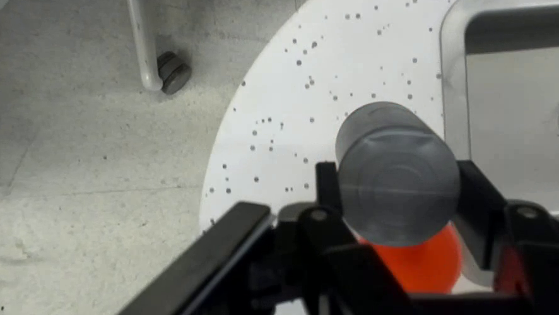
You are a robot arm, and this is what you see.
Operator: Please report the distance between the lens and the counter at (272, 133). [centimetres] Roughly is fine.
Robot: 29
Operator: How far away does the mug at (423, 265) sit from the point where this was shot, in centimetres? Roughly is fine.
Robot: 22
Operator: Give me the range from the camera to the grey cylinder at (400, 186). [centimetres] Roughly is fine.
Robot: 15
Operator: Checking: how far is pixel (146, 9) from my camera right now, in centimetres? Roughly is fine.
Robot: 73
